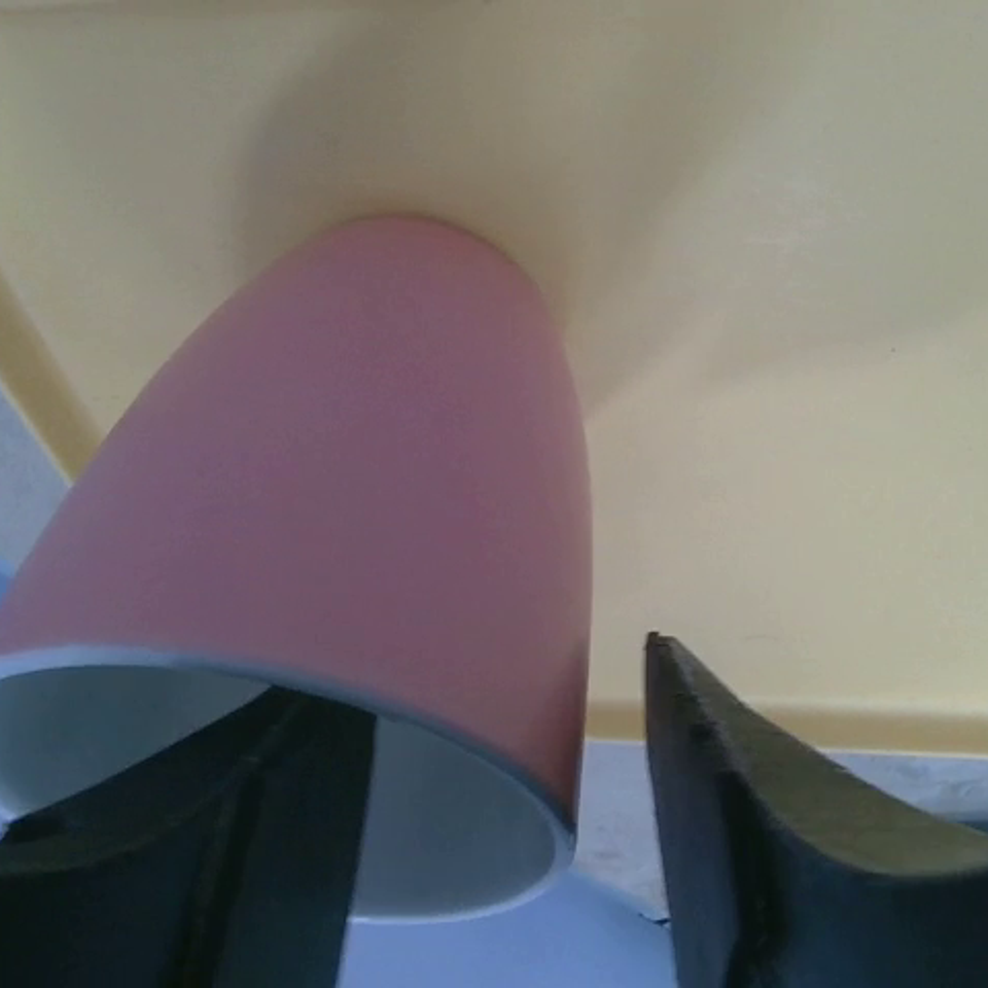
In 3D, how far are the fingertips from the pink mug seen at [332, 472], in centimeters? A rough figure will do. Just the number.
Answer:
6
